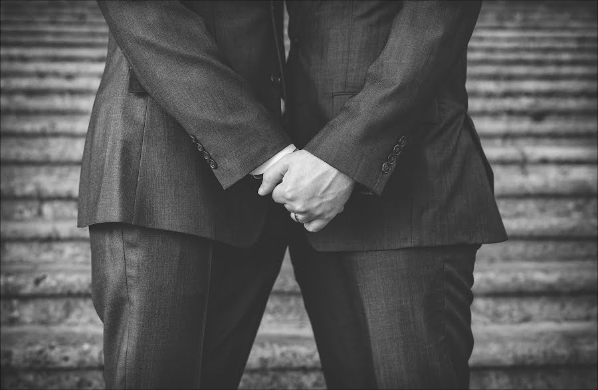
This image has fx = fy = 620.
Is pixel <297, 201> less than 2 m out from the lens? Yes.
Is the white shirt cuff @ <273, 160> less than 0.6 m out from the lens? No.
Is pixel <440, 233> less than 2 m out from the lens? Yes.
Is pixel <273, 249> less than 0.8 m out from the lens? No.
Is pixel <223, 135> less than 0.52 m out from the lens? No.
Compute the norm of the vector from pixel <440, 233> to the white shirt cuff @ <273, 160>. 29.4 cm.
